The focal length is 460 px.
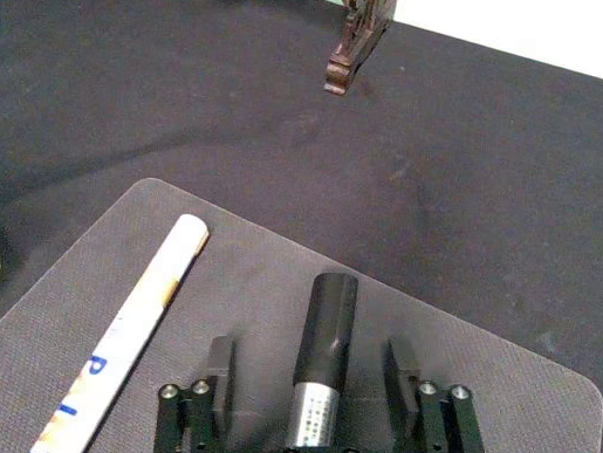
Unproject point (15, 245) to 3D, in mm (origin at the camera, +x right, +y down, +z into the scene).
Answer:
(-135, 9, 213)

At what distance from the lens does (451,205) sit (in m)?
0.24

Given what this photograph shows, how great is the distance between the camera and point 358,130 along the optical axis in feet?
0.87

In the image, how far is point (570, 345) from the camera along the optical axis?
0.20 meters

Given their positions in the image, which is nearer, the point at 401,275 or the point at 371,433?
the point at 371,433

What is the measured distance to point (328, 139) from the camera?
10.25 inches

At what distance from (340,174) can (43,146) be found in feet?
0.54

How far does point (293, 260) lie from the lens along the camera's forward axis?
8.41 inches

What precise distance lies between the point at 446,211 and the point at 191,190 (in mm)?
130

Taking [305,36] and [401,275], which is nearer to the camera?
[401,275]

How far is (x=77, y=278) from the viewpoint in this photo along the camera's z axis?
0.20 metres

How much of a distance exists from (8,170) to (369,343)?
8.06 inches

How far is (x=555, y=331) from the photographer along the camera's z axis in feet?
0.66

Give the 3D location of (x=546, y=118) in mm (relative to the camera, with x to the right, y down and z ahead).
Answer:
(147, -65, 276)

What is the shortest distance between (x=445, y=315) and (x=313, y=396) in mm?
72

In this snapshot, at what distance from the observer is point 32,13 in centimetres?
32.4

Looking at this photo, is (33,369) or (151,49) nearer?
(33,369)

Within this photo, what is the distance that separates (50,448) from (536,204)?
0.24m

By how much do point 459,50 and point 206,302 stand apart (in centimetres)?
24.5

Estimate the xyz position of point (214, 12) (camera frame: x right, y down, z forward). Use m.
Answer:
(-0.064, -0.159, 0.333)

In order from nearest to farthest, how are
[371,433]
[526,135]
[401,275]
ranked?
[371,433] < [401,275] < [526,135]

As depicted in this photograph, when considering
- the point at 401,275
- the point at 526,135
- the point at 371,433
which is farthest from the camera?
the point at 526,135

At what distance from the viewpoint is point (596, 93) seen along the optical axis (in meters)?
0.29
